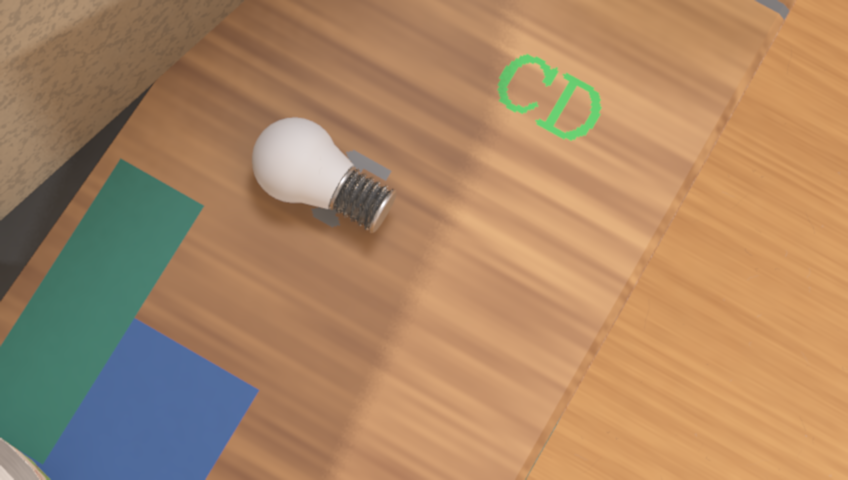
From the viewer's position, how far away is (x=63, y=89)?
0.437m

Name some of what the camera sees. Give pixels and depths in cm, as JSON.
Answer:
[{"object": "bulb", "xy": [317, 173], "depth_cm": 45.5}]

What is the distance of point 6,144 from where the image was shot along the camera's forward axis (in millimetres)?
436

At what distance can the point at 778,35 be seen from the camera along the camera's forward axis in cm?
136.0

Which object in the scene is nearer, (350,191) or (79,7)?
(79,7)

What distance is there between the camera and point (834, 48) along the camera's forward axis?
135.8 cm

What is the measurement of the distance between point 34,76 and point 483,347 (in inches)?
4.83

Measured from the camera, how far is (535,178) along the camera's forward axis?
47.3cm

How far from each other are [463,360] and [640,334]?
85.8cm

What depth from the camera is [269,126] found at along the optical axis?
1.510ft

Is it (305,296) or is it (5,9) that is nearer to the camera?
(5,9)

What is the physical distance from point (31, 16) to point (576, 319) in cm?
14.9

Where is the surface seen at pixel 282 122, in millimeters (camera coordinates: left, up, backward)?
(33, 27, -459)

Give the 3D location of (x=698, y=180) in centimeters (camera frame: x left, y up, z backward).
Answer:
(-18.7, 4.1, -133.4)

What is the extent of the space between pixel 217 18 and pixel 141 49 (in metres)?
0.029

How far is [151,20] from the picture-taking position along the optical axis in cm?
44.6

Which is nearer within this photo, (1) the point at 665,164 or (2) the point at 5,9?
(2) the point at 5,9

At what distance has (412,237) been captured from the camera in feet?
1.539
